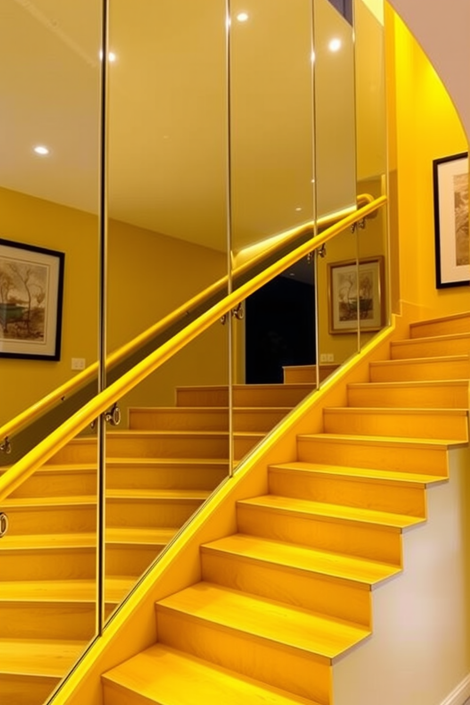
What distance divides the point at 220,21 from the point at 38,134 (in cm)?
139

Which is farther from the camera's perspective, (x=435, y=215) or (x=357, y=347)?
(x=435, y=215)

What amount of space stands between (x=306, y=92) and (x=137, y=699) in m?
4.01

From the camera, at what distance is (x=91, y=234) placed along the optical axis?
11.6 ft

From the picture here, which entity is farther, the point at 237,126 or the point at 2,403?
the point at 237,126

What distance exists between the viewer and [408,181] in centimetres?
452

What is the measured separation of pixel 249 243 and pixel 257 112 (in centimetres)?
102

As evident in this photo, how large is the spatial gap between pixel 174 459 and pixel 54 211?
1850mm

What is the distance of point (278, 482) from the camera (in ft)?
9.00

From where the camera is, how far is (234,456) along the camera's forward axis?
9.42ft

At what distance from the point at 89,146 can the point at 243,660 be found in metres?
3.04

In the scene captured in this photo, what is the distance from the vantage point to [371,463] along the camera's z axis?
2.68m

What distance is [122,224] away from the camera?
142 inches

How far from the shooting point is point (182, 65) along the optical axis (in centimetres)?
353

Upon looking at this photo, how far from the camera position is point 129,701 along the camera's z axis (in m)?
1.76

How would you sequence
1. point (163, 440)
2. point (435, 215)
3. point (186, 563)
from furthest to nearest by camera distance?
point (435, 215) → point (163, 440) → point (186, 563)

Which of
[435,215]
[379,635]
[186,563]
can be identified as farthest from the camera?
[435,215]

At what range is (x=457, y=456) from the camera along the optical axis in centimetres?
250

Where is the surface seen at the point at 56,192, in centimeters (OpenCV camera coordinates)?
(-119, -107, 351)

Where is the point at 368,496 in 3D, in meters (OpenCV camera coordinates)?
(0.62, 0.66, 2.42)

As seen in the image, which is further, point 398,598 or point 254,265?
point 254,265

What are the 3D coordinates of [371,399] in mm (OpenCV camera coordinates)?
(839, 291, 3246)

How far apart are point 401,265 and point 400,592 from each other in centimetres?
289
